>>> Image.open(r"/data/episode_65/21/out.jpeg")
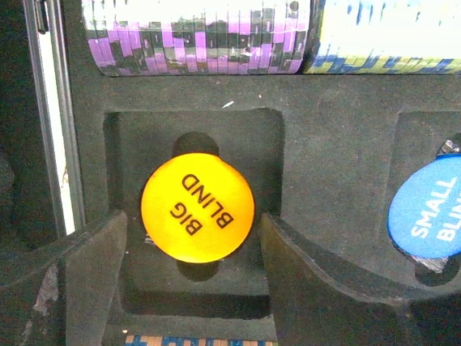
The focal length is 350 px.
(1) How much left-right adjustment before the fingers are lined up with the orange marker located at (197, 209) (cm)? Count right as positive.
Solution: 0.3
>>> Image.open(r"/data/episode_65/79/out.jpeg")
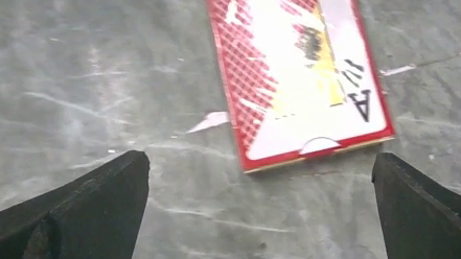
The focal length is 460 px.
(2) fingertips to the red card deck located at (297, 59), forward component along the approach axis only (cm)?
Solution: 6.0
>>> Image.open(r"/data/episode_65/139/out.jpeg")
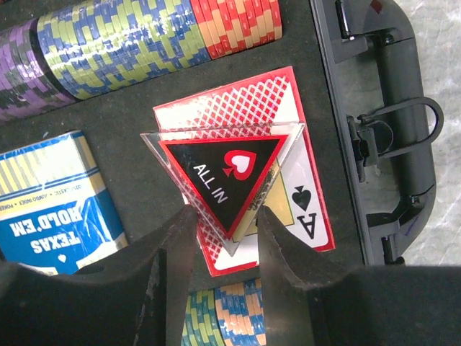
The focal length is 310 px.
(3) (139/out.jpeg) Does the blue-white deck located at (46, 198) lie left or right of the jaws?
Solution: left
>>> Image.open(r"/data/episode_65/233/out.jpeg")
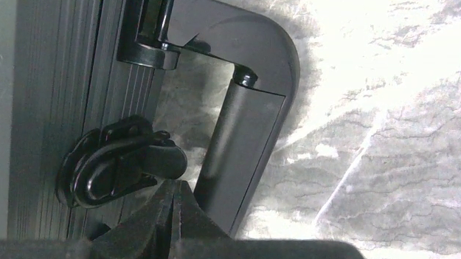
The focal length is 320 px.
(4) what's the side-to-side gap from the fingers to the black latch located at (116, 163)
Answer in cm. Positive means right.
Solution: -2.1
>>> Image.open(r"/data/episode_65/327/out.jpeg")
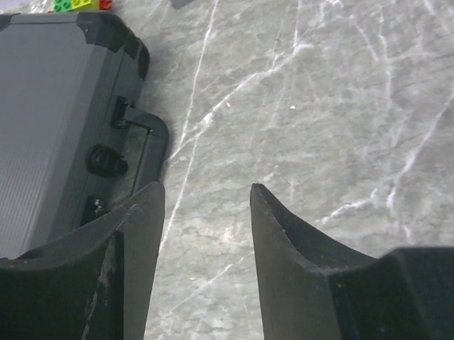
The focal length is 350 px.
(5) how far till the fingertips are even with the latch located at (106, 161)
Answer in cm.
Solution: 15.8
